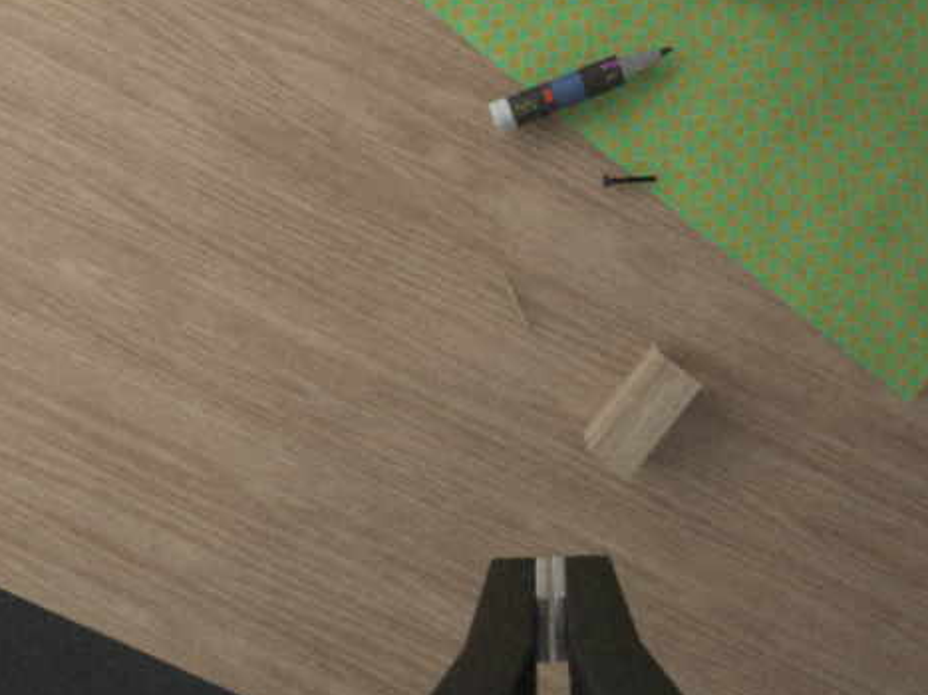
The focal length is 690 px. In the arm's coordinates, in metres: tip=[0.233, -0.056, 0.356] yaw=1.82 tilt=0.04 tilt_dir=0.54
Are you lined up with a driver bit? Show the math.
Driver bit: pixel (515, 300)
Spot straight below the gripper: (539, 335)
Error right in the picture ~ -0.013 m
Error up in the picture ~ 0.021 m
Picture right, in the arm's axes = (cos(yaw), sin(yaw)) = (cos(1.82), sin(1.82)) = (-0.247, 0.969)
Picture up, in the arm's axes = (-sin(yaw), cos(yaw)) = (-0.969, -0.247)
Move = error right * picture right + error up * picture up = -0.013 * (-0.247, 0.969) + 0.021 * (-0.969, -0.247) = (-0.017, -0.018) m
New position = tip + move = (0.233, -0.056) + (-0.017, -0.018) = (0.216, -0.074) m
Length of the move = sqrt((-0.017)**2 + (-0.018)**2) = 0.025 m
Lined up (within 0.02 m)? 0.025 >= 0.02, so no
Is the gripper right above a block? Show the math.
Block: pixel (640, 412)
Spot straight below the gripper: (539, 335)
Error right in the picture ~ 0.054 m
Error up in the picture ~ -0.039 m
Picture right, in the arm's axes = (cos(yaw), sin(yaw)) = (cos(1.82), sin(1.82)) = (-0.247, 0.969)
Picture up, in the arm's axes = (-sin(yaw), cos(yaw)) = (-0.969, -0.247)
Move = error right * picture right + error up * picture up = 0.054 * (-0.247, 0.969) + (-0.039) * (-0.969, -0.247) = (0.024, 0.062) m
New position = tip + move = (0.233, -0.056) + (0.024, 0.062) = (0.257, 0.006) m
Length of the move = sqrt(0.024**2 + 0.062**2) = 0.066 m
Lined up (within 0.02 m)? 0.066 >= 0.02, so no
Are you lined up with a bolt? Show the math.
Bolt: pixel (626, 179)
Spot straight below the gripper: (539, 335)
Error right in the picture ~ 0.051 m
Error up in the picture ~ 0.088 m
Picture right, in the arm's axes = (cos(yaw), sin(yaw)) = (cos(1.82), sin(1.82)) = (-0.247, 0.969)
Picture up, in the arm's axes = (-sin(yaw), cos(yaw)) = (-0.969, -0.247)
Move = error right * picture right + error up * picture up = 0.051 * (-0.247, 0.969) + 0.088 * (-0.969, -0.247) = (-0.098, 0.028) m
New position = tip + move = (0.233, -0.056) + (-0.098, 0.028) = (0.135, -0.028) m
Length of the move = sqrt((-0.098)**2 + 0.028**2) = 0.102 m
Lined up (within 0.02 m)? 0.102 >= 0.02, so no
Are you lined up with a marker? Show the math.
Marker: pixel (571, 88)
Spot straight below the gripper: (539, 335)
Error right in the picture ~ 0.020 m
Error up in the picture ~ 0.136 m
Picture right, in the arm's axes = (cos(yaw), sin(yaw)) = (cos(1.82), sin(1.82)) = (-0.247, 0.969)
Picture up, in the arm's axes = (-sin(yaw), cos(yaw)) = (-0.969, -0.247)
Move = error right * picture right + error up * picture up = 0.020 * (-0.247, 0.969) + 0.136 * (-0.969, -0.247) = (-0.137, -0.014) m
New position = tip + move = (0.233, -0.056) + (-0.137, -0.014) = (0.096, -0.070) m
Length of the move = sqrt((-0.137)**2 + (-0.014)**2) = 0.138 m
Lined up (within 0.02 m)? 0.138 >= 0.02, so no
